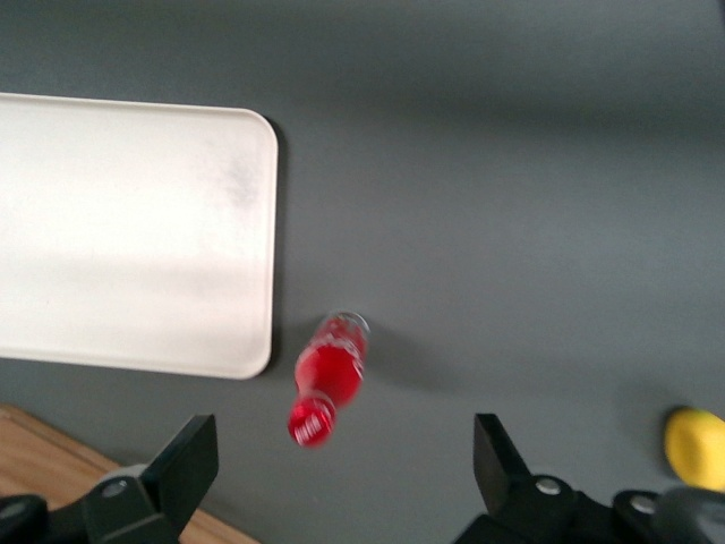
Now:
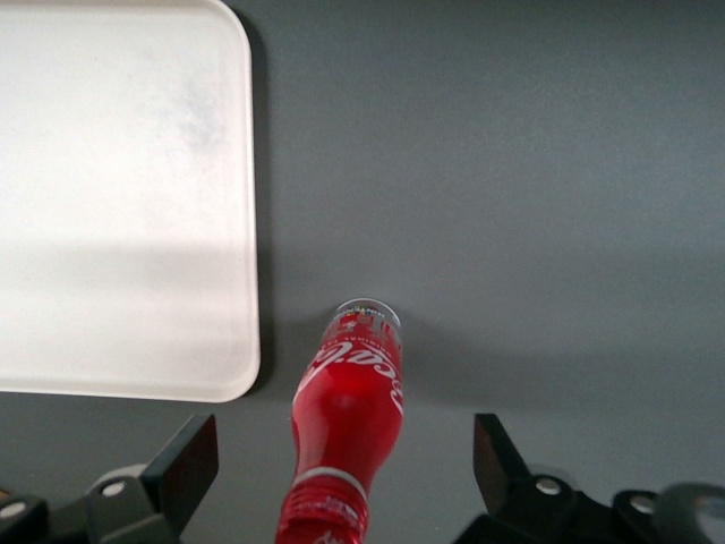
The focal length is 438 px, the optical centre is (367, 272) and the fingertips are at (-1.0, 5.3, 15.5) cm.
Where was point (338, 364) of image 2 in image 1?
[323, 344]
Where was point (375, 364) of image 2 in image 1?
[345, 346]
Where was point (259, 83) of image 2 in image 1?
[282, 165]
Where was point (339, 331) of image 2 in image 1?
[326, 329]
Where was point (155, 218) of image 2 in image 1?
[205, 248]
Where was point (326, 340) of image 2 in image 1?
[317, 334]
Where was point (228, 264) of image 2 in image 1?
[252, 282]
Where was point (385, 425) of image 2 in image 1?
[350, 384]
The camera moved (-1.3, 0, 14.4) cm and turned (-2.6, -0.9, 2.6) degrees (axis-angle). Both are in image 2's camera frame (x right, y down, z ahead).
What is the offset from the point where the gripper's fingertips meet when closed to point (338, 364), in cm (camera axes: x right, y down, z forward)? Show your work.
Same point in image 1: (323, 344)
Lens distortion: small
Corrected for the turn = (323, 344) rotated by (2.6, 0.9, -2.6) degrees = (333, 325)
Disparity in y = 325 - 364 = -39 px
Pixels from centre = 325 - 272 = 53 px
Depth = (focal length * move down - pixels from centre * move ahead) / disparity = (438 * 0 - 53 * 14.4) / (-39) = (0 - 763.2) / (-39) = -763.2 / (-39) = 19.6 cm
Right of the camera = (x - centre x) * depth / focal length = (338 - 367) * 19.6 / 438 = -1.3 cm
Down from the camera = (y - centre y) * depth / focal length = (364 - 272) * 19.6 / 438 = 4.1 cm
Offset = (right, down, depth) - fingertips = (-1.3, 4.1, 19.6) - (-1.0, 5.3, 15.5) = (-0.3, -1.2, 4.1) cm
Between the fingers? no
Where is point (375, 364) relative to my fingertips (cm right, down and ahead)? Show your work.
Same point in image 1: (345, 346)
Lens distortion: small
Corrected for the turn = (345, 346) rotated by (2.6, 0.9, -2.6) degrees = (355, 326)
Disparity in y = 326 - 364 = -38 px
Pixels from centre = 326 - 272 = 54 px
Depth = (focal length * move down - pixels from centre * move ahead) / disparity = (438 * 0 - 54 * 14.4) / (-38) = (0 - 777.6) / (-38) = -777.6 / (-38) = 20.5 cm
Right of the camera = (x - centre x) * depth / focal length = (375 - 367) * 20.5 / 438 = 0.4 cm
Down from the camera = (y - centre y) * depth / focal length = (364 - 272) * 20.5 / 438 = 4.3 cm
Offset = (right, down, depth) - fingertips = (0.4, 4.3, 20.5) - (-1.0, 5.3, 15.5) = (1.4, -1.0, 5.0) cm
Between the fingers? no
